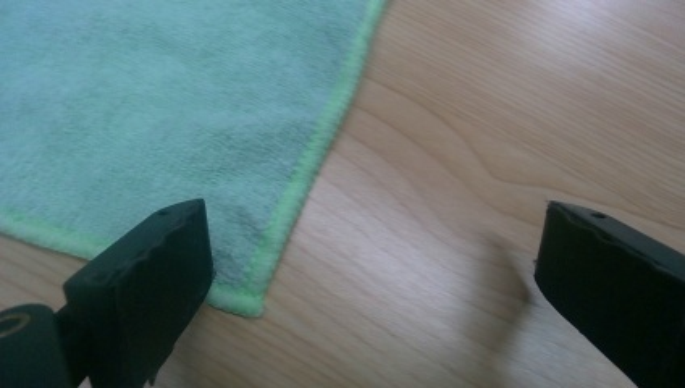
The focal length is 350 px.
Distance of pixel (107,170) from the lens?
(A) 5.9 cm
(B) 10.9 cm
B

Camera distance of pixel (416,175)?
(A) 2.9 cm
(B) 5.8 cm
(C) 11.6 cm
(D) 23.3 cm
C

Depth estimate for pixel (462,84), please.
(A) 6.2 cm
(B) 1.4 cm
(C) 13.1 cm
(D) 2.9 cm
C

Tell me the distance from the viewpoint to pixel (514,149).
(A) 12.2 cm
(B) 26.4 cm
A

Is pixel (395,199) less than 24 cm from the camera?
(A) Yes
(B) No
A

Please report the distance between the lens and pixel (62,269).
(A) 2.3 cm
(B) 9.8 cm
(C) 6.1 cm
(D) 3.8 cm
B

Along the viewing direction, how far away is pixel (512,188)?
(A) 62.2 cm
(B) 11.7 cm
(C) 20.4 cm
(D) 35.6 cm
B

